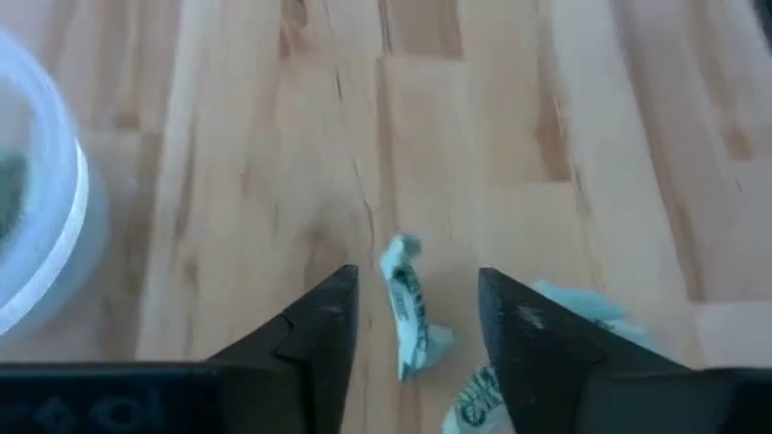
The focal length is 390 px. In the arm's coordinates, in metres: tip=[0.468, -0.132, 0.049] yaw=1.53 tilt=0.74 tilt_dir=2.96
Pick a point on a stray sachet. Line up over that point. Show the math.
Stray sachet: at (425, 338)
Spot straight below the gripper: (409, 304)
Error right in the image ≈ 0.006 m
Error up in the image ≈ -0.010 m
Image right, in the arm's axes = (cos(yaw), sin(yaw)) = (cos(1.53), sin(1.53)) = (0.041, 0.999)
Image up, in the arm's axes = (-sin(yaw), cos(yaw)) = (-0.999, 0.041)
Move = error right · image right + error up · image up = 0.006 · (0.041, 0.999) + (-0.010) · (-0.999, 0.041) = (0.010, 0.006) m
Goal = tip + move = (0.468, -0.132) + (0.010, 0.006) = (0.478, -0.126) m
Length of the move = √(0.010² + 0.006²) = 0.012 m
Lined up before the move (within 0.02 m)? 0.012 < 0.02, so yes
